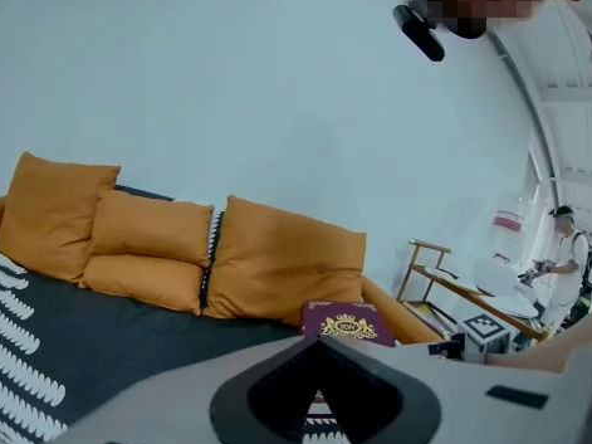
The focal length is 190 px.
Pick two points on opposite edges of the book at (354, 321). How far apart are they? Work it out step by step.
Physical size: about 16.4 cm
Opposite edges: (301, 314), (387, 326)
Size in the image = sqrt((387 - 301)^2 + (326 - 314)^2) = 87 px
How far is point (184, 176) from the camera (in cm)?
60.3
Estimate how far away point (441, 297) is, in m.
1.144
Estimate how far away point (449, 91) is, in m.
0.845
